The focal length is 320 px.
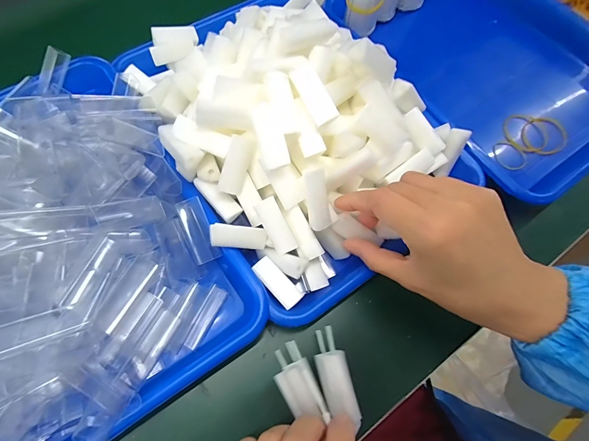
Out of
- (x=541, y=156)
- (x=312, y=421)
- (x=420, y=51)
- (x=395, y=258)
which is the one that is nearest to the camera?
(x=312, y=421)

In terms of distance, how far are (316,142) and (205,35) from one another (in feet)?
0.707

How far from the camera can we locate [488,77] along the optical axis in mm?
412

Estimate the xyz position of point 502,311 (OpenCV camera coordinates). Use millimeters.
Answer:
(130, 58, 211)

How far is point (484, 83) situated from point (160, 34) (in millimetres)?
371

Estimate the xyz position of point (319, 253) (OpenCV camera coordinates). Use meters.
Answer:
(0.019, 0.027, 0.259)

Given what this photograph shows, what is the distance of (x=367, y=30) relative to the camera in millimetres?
405

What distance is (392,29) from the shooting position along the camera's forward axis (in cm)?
42.7

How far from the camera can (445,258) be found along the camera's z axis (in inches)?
8.23

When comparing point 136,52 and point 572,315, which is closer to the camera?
point 572,315

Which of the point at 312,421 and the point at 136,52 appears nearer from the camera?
the point at 312,421

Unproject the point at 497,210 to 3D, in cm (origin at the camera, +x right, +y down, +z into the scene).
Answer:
(13.9, -0.6, 23.4)

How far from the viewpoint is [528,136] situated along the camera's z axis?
1.224ft

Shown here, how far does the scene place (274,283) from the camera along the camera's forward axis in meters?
0.259

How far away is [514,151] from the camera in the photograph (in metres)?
0.362

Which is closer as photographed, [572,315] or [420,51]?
[572,315]

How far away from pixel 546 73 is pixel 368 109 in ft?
0.962

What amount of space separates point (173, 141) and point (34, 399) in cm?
20.7

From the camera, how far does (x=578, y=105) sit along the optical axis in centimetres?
40.6

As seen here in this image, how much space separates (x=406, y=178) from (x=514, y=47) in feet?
1.054

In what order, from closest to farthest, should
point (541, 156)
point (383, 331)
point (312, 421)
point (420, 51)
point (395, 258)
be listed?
point (312, 421)
point (395, 258)
point (383, 331)
point (541, 156)
point (420, 51)

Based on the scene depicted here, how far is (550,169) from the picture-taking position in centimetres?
35.6

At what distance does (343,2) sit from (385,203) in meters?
0.287
